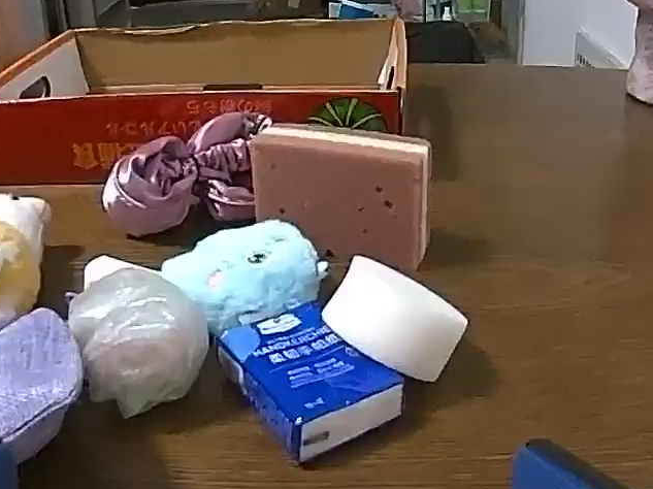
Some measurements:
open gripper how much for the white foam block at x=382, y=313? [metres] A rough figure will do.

0.04 m

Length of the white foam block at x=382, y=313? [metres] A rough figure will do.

0.06 m

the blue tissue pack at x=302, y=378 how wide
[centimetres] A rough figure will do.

5 cm

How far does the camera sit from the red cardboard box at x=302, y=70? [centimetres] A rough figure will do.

73 cm

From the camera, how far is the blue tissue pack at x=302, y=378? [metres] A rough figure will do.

0.32 m

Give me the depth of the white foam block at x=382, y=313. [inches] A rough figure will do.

13 in

